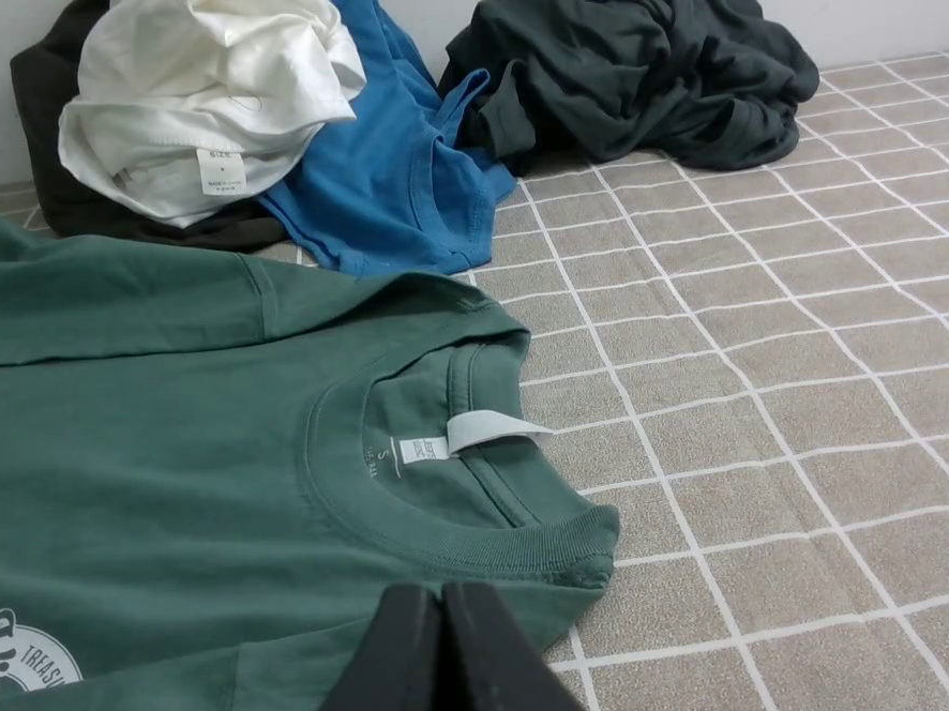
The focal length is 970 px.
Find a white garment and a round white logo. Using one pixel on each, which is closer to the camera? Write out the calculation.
White garment: pixel (223, 76), depth ≈ 60.5 cm
Round white logo: pixel (4, 660), depth ≈ 34.1 cm
Comparison: 34.1 < 60.5
Closer to the camera: round white logo
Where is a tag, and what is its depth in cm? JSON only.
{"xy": [219, 164], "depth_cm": 59.1}
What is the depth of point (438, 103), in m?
0.694
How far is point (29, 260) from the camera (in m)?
0.539
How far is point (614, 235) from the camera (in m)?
0.578
